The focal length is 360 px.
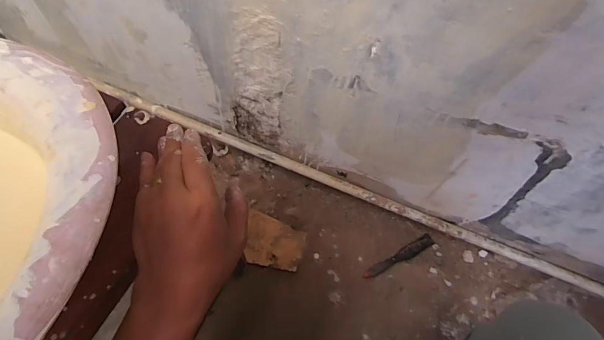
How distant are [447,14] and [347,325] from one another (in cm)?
58.0

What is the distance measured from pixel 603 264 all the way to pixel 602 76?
18.43 inches

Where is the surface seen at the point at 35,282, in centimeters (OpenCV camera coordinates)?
(-13.8, 5.8, 18.8)

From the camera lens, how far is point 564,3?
1.186ft

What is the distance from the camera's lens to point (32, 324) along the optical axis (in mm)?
183

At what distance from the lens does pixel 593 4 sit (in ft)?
1.151

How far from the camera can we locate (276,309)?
72.7cm

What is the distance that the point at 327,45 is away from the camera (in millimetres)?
520

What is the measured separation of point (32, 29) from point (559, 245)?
1.182m

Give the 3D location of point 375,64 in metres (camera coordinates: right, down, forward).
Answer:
(0.104, -0.149, 0.512)

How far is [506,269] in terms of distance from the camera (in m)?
0.791

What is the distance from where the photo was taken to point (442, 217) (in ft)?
2.498

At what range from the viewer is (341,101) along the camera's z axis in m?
0.602

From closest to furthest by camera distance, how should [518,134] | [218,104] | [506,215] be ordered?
[518,134], [506,215], [218,104]

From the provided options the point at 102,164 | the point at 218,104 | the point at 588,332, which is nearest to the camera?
the point at 102,164

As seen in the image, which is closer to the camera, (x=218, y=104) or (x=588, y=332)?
(x=588, y=332)

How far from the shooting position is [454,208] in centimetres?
71.0

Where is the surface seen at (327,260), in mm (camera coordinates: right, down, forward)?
(54, 194, 776)

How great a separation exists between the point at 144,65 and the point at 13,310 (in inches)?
25.72

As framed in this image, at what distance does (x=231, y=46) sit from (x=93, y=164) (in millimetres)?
429

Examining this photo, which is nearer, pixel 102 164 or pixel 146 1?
pixel 102 164

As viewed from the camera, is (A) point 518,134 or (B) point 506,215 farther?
(B) point 506,215

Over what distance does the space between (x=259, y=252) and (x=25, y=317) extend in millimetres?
609
